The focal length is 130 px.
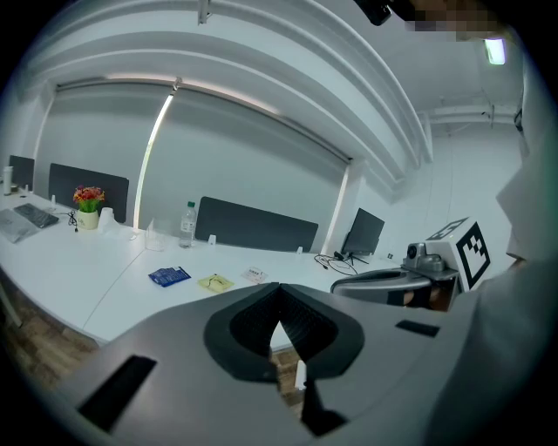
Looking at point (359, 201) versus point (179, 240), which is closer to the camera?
point (179, 240)

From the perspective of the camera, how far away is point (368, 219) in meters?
1.005

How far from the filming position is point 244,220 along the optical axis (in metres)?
0.724

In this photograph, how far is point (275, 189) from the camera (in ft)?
3.494

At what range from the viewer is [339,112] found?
860 millimetres

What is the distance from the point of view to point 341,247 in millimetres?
1238

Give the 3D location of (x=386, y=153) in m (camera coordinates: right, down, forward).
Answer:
(1.242, -0.773, 1.167)

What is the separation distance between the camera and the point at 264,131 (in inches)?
36.26

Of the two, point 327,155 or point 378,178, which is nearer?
point 327,155

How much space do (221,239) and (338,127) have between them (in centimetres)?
122.2

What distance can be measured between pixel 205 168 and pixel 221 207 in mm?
403

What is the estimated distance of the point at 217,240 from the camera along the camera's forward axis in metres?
0.687

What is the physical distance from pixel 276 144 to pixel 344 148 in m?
0.721

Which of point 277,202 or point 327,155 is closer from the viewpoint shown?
point 277,202

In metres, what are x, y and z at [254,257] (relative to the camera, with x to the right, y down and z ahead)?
(-0.134, 0.201, 0.696)

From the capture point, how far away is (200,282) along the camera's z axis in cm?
36.9

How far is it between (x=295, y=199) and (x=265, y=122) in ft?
2.292
